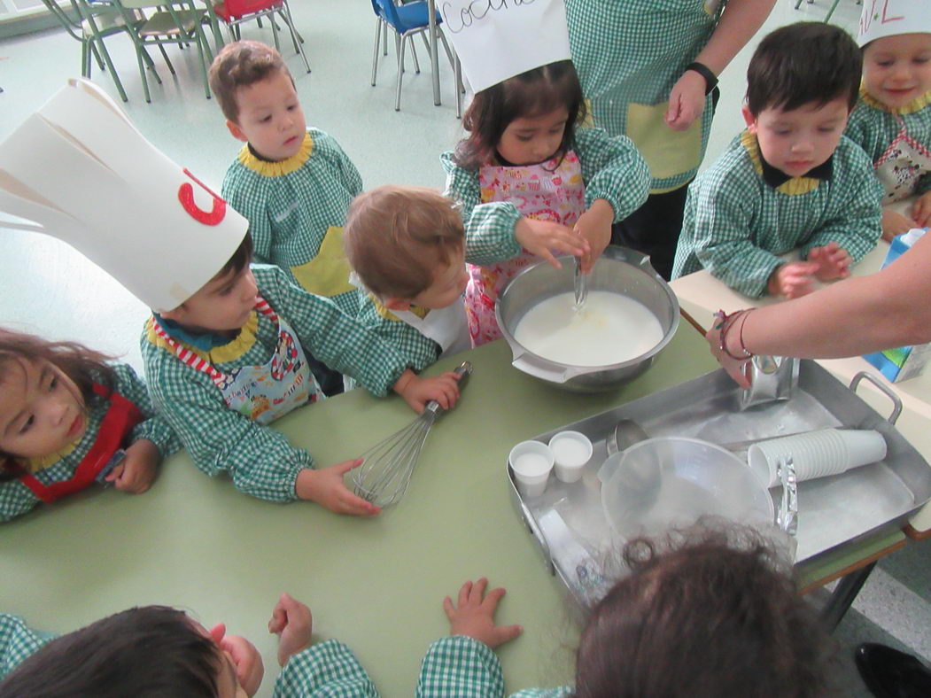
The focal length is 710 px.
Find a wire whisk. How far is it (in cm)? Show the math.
Location: (397, 456)
Edge pixels: (365, 499), (469, 363)
Apparent size = √((469 − 365)² + (499 − 363)²) = 171 px
Physical size ≈ 25.1 cm
Distance = focal length × physical size ÷ apparent size = 710 × 25.1 ÷ 171 = 104.2 cm
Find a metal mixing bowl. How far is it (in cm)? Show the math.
Location: (606, 279)
Edge pixels: (502, 333), (675, 296)
Apparent size = √((675 − 502)² + (333 − 296)²) = 177 px
Physical size ≈ 28.1 cm
Distance = focal length × physical size ÷ apparent size = 710 × 28.1 ÷ 177 = 112.7 cm
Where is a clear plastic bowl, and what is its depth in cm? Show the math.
Location: (678, 487)
Edge pixels: (602, 484), (768, 492)
Apparent size = √((768 − 602)² + (492 − 484)²) = 166 px
Physical size ≈ 21.8 cm
Distance = focal length × physical size ÷ apparent size = 710 × 21.8 ÷ 166 = 93.2 cm
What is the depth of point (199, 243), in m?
0.96
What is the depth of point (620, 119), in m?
1.48
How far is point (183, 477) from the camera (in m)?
1.06
